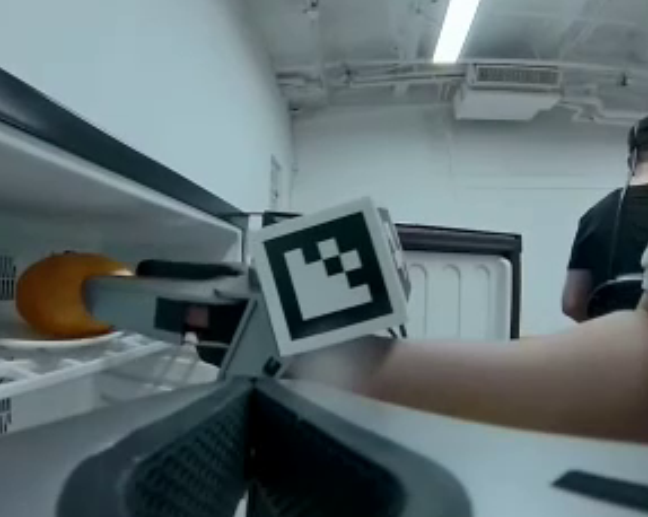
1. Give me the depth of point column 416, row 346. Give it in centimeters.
19.4 centimeters.
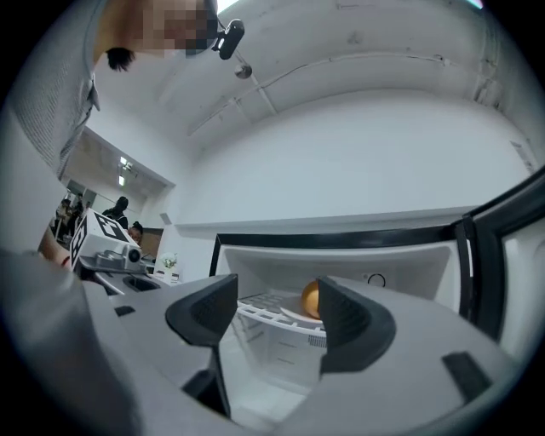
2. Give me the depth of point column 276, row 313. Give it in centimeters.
19.2 centimeters.
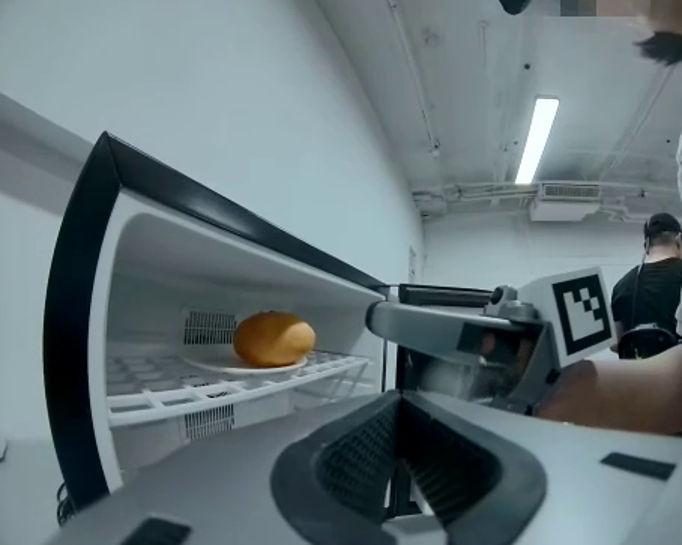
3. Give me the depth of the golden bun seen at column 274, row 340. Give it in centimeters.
24.5 centimeters.
